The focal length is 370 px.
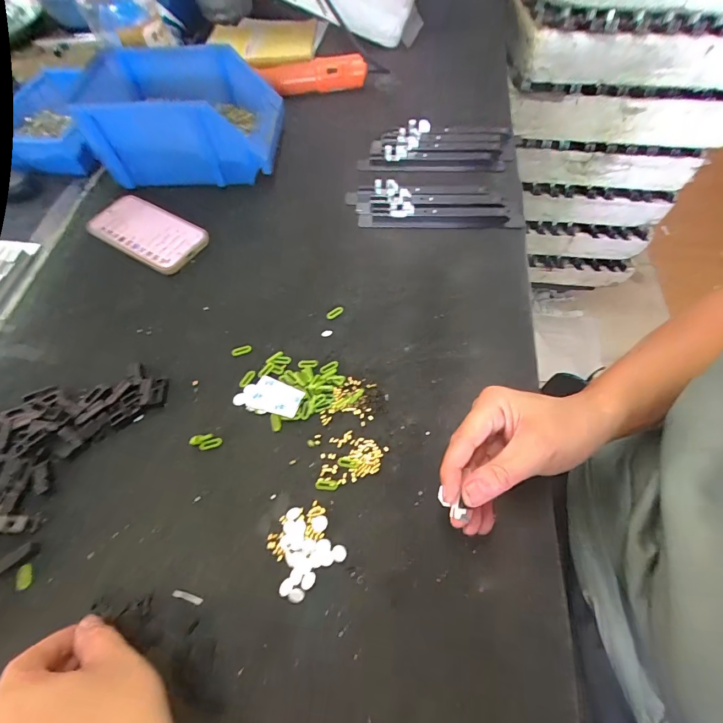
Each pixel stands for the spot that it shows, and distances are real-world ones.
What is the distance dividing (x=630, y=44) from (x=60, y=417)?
1.053 m

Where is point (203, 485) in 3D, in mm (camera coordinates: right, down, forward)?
(-146, 115, 344)

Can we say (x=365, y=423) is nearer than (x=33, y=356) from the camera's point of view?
Yes

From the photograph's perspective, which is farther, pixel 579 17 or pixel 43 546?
pixel 579 17

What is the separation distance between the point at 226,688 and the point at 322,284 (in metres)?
0.374

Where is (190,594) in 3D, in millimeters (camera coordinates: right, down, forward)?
(-139, 188, 301)

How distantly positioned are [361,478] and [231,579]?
0.132 m

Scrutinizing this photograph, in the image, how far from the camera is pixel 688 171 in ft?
2.823

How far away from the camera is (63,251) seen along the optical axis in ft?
1.575

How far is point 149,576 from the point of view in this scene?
12.16 inches

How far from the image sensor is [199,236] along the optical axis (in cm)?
47.0

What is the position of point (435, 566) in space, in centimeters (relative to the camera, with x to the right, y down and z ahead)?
(6.0, 16.6, 30.2)

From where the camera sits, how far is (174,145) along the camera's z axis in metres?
0.481

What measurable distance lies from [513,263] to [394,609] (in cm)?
37.2

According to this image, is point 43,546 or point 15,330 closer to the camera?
point 43,546

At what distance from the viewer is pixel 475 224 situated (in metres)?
0.468

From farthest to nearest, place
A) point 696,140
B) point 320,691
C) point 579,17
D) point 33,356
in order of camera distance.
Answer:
point 696,140 > point 579,17 > point 33,356 > point 320,691

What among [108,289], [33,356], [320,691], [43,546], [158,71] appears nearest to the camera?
[320,691]

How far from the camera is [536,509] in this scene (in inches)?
12.22

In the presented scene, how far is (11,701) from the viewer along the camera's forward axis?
0.659 feet

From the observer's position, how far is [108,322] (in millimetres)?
437

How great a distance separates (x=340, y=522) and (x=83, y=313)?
1.278ft

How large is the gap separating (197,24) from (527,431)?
0.863 meters
